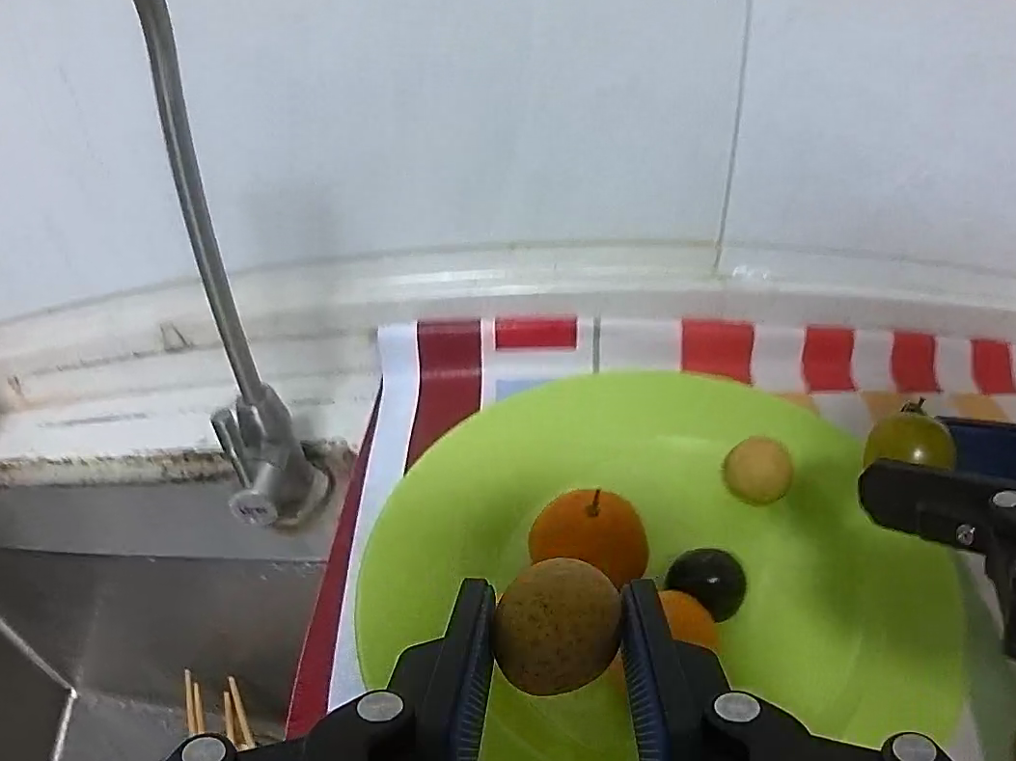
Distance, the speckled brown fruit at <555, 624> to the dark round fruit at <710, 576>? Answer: 9.4cm
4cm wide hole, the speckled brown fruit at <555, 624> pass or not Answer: yep
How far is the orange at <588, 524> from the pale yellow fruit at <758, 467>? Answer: 8.1cm
